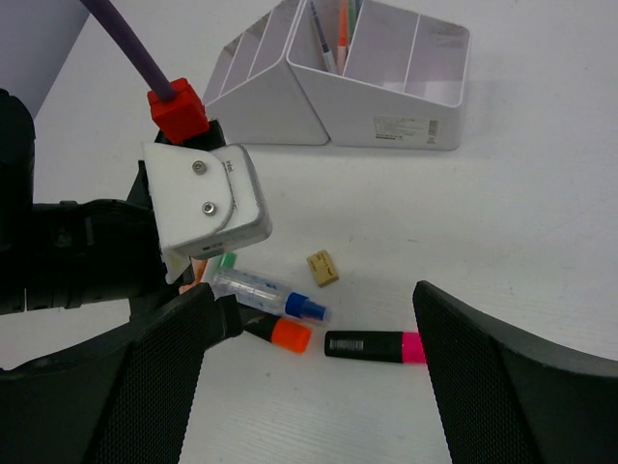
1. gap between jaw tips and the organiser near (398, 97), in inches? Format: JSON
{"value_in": 10}
